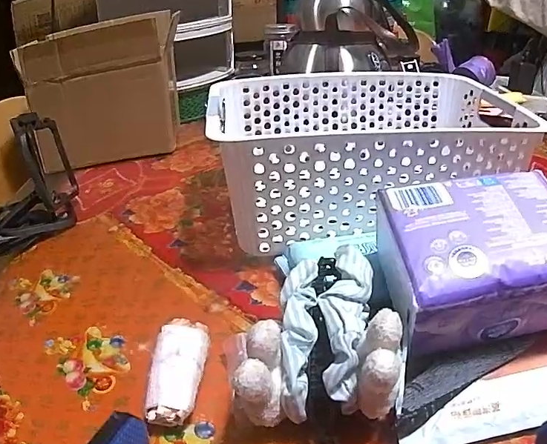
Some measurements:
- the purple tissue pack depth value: 22.6 cm
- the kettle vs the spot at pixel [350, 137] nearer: the spot at pixel [350, 137]
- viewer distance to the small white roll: 27.5 cm
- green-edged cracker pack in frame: nope
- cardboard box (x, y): [102, 91]
